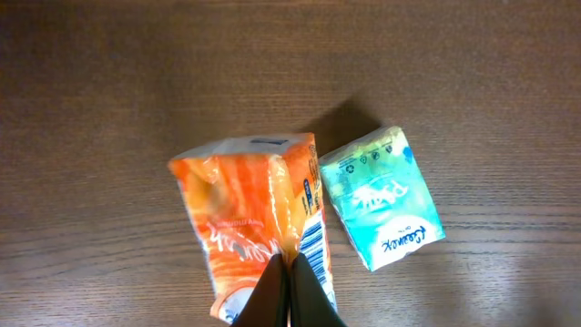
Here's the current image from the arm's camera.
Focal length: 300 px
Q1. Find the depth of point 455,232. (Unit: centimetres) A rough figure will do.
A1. It's 21 centimetres away.

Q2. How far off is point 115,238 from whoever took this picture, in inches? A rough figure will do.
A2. Looks like 8 inches.

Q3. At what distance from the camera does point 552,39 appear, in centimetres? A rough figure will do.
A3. Roughly 19 centimetres.

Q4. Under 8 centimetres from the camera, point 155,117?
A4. Nope

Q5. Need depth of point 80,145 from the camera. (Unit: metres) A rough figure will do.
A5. It's 0.18 metres away.

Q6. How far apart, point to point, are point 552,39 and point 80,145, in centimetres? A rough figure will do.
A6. Straight line: 31 centimetres.

